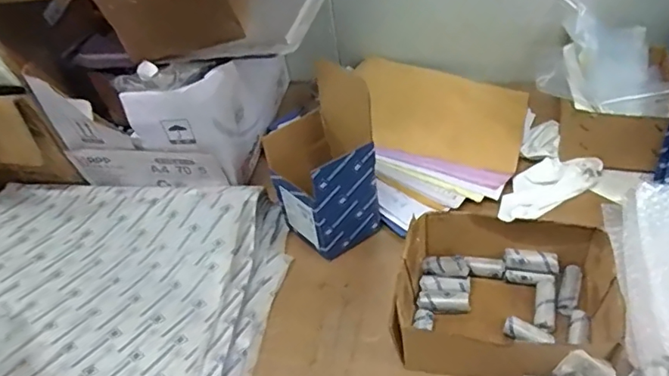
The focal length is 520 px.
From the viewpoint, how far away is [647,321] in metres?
0.532

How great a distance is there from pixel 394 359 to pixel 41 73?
0.561 meters

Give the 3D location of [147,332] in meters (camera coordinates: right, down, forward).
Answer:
(-0.214, 0.167, 0.623)

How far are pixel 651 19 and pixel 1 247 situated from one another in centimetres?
97.6

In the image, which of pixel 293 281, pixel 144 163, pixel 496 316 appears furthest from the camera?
pixel 144 163

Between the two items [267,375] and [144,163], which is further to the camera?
[144,163]

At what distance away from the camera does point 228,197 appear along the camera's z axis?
0.693 meters

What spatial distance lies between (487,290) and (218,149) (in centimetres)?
38.8

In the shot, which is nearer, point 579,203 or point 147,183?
point 579,203

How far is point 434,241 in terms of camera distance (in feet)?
2.037

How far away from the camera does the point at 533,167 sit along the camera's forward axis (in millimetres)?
724

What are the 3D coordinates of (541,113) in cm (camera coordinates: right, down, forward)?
(33.7, -12.1, 82.8)

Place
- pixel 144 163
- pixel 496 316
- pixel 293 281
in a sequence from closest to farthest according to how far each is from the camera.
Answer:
pixel 496 316 → pixel 293 281 → pixel 144 163

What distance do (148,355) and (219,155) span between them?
0.257 m

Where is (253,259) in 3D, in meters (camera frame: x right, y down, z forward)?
(-0.102, 0.093, 0.685)

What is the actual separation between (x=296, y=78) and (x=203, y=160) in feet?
1.110

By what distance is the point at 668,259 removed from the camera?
0.570 meters

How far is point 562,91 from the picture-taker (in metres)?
0.701

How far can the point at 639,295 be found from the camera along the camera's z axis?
1.829ft

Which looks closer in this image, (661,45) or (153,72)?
(153,72)

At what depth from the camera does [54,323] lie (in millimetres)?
651

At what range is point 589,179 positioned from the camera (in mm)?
700

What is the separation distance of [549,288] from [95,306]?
54.0 cm
